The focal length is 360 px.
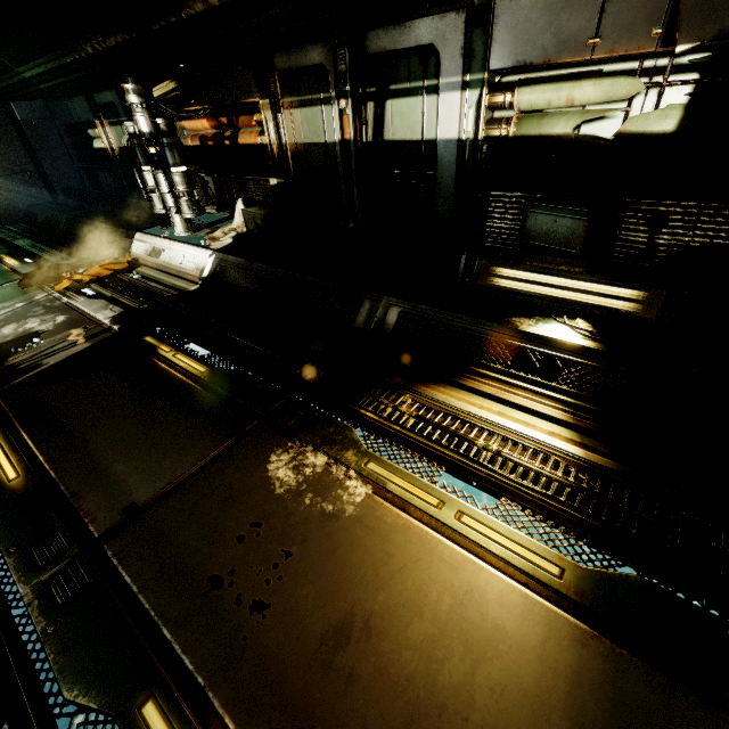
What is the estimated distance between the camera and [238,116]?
688 centimetres

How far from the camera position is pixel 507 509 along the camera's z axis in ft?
8.23

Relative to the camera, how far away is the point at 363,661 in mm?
1824

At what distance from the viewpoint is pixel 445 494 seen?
2.51 metres

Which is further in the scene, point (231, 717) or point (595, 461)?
point (595, 461)

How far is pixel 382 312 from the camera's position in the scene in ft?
14.0

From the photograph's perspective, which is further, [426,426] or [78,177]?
[78,177]

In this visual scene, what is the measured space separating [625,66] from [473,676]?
5.24 m

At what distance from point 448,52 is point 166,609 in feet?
19.4

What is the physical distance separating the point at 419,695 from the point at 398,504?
1.01 m

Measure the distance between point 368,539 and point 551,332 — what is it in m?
2.45

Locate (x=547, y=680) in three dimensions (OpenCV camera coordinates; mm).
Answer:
(860, 1487, 1715)

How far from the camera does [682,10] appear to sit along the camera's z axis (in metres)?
3.09

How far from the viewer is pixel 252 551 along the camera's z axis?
91.4 inches

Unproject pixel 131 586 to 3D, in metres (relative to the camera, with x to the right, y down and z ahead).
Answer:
(-1.41, 1.34, 2.20)

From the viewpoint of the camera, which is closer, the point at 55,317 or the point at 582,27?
the point at 582,27

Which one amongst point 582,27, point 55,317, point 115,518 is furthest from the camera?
point 55,317

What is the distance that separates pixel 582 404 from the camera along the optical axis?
308 centimetres

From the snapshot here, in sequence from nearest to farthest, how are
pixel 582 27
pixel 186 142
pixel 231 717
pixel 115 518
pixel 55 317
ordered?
pixel 231 717 < pixel 115 518 < pixel 582 27 < pixel 55 317 < pixel 186 142

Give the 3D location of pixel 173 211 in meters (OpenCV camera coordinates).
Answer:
(-3.66, -2.94, 6.98)

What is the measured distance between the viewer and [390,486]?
2596mm

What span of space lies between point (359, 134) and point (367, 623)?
586cm

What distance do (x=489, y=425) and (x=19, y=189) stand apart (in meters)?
16.1
